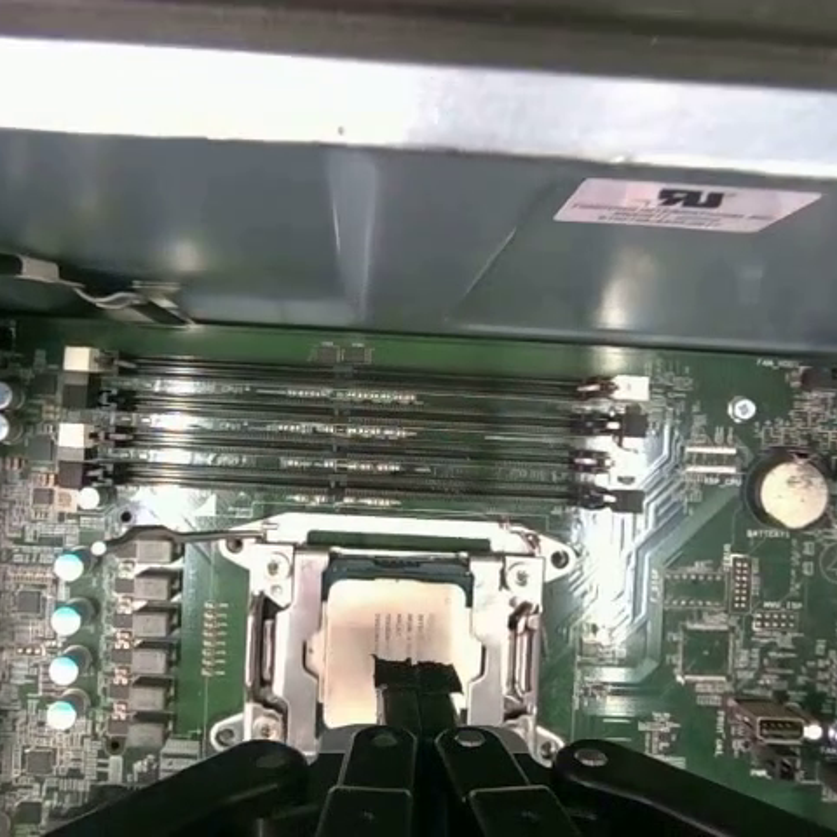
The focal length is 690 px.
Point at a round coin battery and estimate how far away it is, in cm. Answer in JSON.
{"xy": [790, 490], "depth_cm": 20.0}
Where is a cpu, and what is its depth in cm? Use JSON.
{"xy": [370, 623], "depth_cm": 19.5}
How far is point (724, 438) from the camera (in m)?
0.206
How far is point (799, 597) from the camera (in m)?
0.207
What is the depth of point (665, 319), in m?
0.175
